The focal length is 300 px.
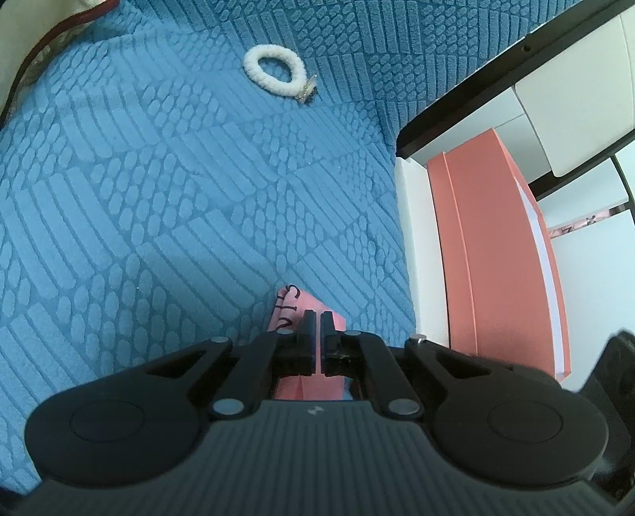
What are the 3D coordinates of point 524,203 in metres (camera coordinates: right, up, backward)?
(0.263, 0.075, -0.313)

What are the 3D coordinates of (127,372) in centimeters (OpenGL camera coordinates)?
(-5.2, -3.0, -6.5)

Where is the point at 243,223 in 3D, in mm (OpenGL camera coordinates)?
(-54, 28, -208)

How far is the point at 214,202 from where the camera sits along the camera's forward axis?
0.651 feet

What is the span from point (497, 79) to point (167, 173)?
15.63 inches

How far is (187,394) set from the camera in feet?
0.20

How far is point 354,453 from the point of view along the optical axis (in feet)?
0.16

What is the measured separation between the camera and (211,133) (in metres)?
0.21

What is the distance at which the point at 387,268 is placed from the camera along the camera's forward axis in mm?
293

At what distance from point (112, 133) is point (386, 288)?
26.9cm

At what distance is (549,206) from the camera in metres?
0.52

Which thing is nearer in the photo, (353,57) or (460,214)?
(353,57)

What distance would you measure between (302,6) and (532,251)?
37.5 centimetres

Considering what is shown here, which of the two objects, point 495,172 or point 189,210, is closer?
point 189,210

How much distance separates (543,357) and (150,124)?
1.353 feet

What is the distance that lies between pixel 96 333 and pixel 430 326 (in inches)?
12.57

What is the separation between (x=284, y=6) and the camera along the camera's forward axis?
227 millimetres

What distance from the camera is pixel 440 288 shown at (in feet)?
1.20

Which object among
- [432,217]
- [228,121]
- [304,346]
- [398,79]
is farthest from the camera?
[432,217]

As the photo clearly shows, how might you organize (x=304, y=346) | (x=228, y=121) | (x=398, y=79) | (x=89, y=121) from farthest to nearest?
(x=398, y=79)
(x=228, y=121)
(x=89, y=121)
(x=304, y=346)

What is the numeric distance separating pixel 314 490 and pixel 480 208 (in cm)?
40.6

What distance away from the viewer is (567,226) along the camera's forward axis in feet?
1.60

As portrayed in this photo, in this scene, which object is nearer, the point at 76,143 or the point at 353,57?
the point at 76,143
